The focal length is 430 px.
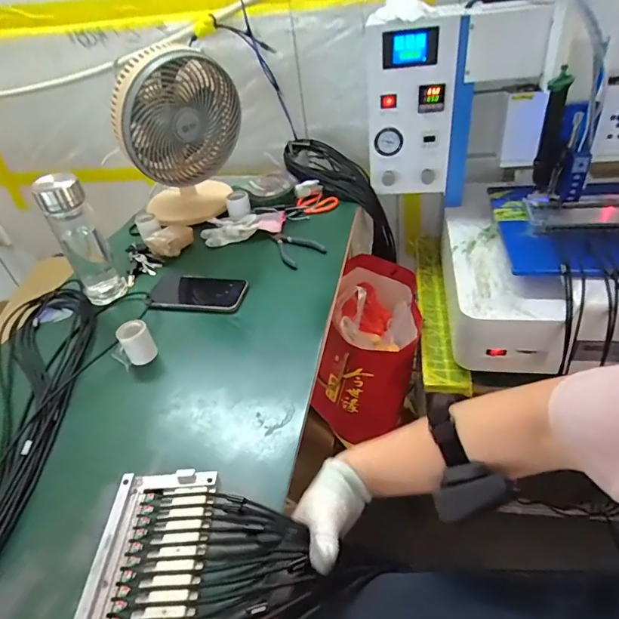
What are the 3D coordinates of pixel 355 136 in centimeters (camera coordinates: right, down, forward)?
(11.4, -42.6, 106.7)

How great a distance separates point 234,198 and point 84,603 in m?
0.689

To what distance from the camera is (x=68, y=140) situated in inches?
52.82

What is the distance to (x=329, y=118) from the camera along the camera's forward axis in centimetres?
109.2

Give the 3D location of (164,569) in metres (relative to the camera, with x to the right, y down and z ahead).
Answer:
(-0.131, 0.234, 0.390)

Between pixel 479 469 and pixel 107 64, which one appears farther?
pixel 107 64

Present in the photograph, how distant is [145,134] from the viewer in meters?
0.733

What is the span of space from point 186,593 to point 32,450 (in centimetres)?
26.4

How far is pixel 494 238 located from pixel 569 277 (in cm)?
18.4

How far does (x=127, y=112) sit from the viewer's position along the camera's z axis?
0.694 metres

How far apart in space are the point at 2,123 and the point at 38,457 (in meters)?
1.295

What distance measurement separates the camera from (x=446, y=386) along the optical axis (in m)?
0.754

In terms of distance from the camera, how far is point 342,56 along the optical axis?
100.5cm

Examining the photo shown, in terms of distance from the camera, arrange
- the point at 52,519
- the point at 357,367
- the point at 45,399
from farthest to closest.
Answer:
the point at 357,367 → the point at 45,399 → the point at 52,519

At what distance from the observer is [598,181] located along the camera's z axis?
858mm

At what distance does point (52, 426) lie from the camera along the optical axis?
539 millimetres

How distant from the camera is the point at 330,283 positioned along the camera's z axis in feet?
2.307

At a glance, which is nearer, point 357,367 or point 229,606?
point 229,606

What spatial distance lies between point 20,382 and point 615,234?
3.087 feet

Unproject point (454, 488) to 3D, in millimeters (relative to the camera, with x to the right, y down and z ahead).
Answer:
(137, 168, 409)

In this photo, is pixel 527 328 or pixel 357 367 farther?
pixel 357 367

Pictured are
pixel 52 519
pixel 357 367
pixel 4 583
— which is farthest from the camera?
pixel 357 367

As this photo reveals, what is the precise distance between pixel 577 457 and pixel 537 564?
203 mm
